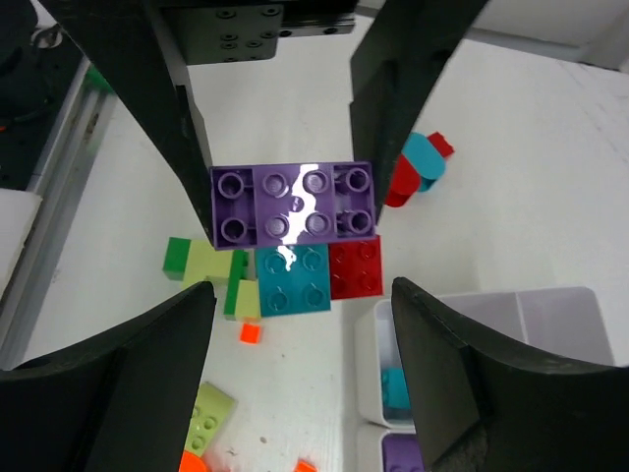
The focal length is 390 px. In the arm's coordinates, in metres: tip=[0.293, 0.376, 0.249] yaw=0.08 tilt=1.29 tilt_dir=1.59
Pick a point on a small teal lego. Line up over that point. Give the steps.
Small teal lego: at (293, 272)
Going straight down, the gripper lands at: (294, 303)
Gap right in the picture ≈ -0.001 m
Gap up in the picture ≈ 0.012 m
Picture right, in the arm's axes = (cos(yaw), sin(yaw)) = (cos(0.08), sin(0.08)) = (0.997, 0.080)
Picture up, in the arm's axes = (-sin(yaw), cos(yaw)) = (-0.080, 0.997)
Move = gap right × picture right + gap up × picture up = -0.001 × (0.997, 0.080) + 0.012 × (-0.080, 0.997) = (-0.002, 0.012) m
Goal = tip + move = (0.293, 0.376) + (-0.002, 0.012) = (0.291, 0.388) m
Length of the move = √((-0.002)² + 0.012²) = 0.012 m
Lined up before moving (within 0.02 m)? 0.012 < 0.02, so yes
